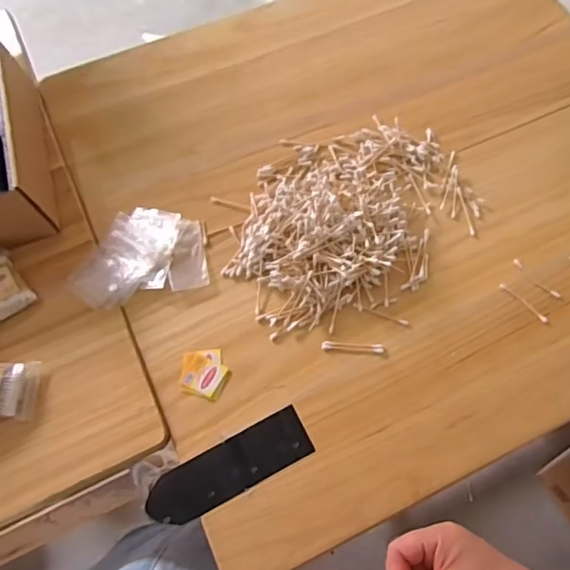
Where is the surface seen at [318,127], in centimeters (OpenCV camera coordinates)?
(5.8, -21.8, 79.0)

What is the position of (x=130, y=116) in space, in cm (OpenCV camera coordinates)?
(-20.5, -22.8, 84.7)

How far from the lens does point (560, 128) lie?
28.67 inches

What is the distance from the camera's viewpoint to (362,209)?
65.2 centimetres

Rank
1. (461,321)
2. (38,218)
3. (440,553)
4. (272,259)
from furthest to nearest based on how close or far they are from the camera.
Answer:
(38,218) > (272,259) > (461,321) > (440,553)

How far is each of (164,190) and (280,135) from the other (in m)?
0.177

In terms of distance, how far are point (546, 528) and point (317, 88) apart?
0.919 metres

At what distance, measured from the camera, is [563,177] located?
26.99 inches

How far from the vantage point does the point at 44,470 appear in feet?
1.930

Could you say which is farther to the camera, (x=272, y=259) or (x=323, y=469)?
(x=272, y=259)

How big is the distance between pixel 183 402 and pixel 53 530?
2.079 feet

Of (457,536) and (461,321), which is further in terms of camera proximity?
(461,321)

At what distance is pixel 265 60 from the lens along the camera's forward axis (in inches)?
33.94

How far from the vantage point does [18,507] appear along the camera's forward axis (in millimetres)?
580

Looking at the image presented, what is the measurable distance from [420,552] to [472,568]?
1.54 inches

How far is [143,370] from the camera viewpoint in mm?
633

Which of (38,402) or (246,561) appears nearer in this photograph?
(246,561)

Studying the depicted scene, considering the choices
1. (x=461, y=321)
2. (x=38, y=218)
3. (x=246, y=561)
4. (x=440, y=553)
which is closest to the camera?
(x=440, y=553)

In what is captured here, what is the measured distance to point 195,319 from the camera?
25.93 inches

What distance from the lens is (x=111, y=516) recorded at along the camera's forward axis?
1.053m

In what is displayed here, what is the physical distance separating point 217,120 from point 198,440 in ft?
1.514

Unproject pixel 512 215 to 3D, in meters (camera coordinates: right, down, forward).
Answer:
(0.303, -0.090, 0.659)

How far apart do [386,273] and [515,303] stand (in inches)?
6.40
